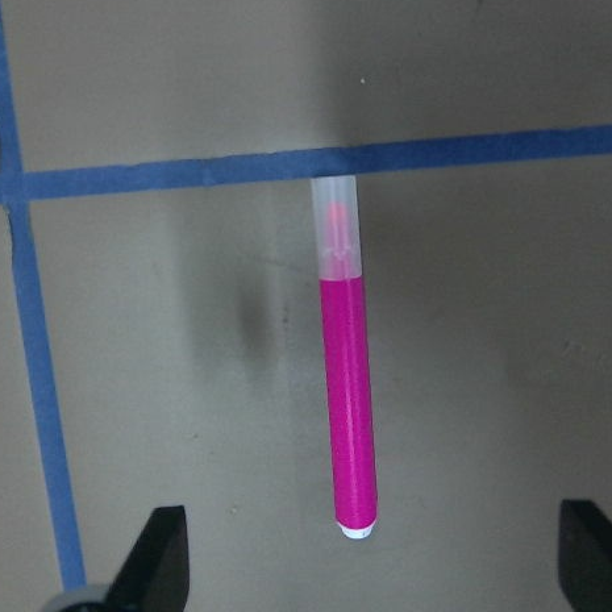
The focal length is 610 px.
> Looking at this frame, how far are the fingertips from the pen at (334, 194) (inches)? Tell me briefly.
The distance separating the pen at (334, 194) from the fingertips is 4.2 in.
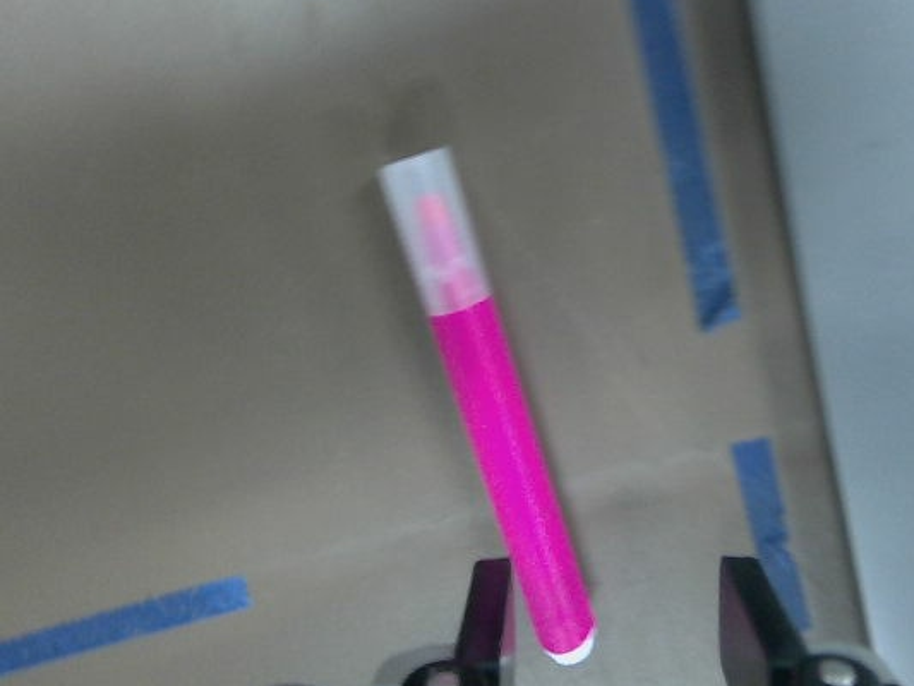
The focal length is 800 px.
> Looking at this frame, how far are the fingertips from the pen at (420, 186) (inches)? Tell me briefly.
The distance separating the pen at (420, 186) from the fingertips is 3.9 in.
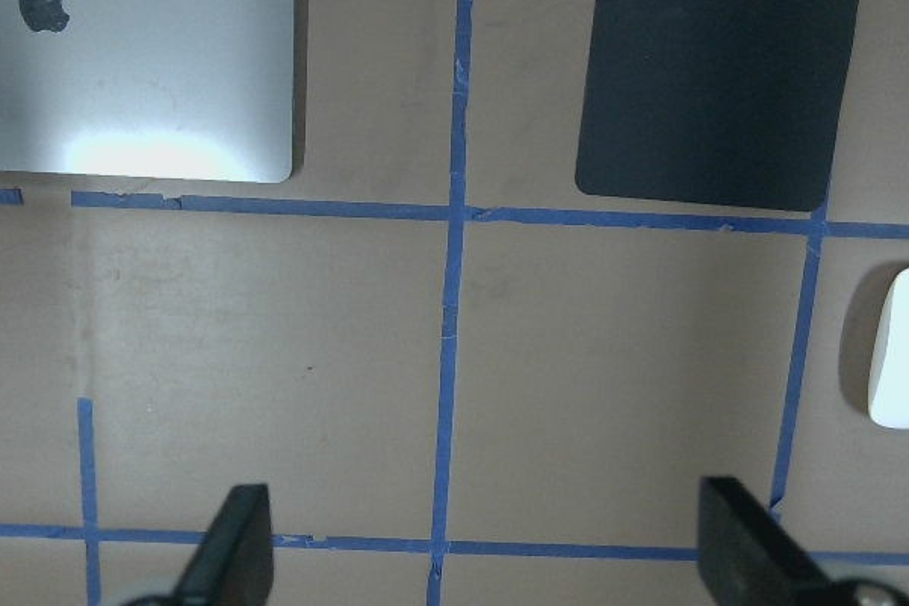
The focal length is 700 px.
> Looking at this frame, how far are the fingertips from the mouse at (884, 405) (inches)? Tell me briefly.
The distance separating the mouse at (884, 405) from the fingertips is 17.1 in.
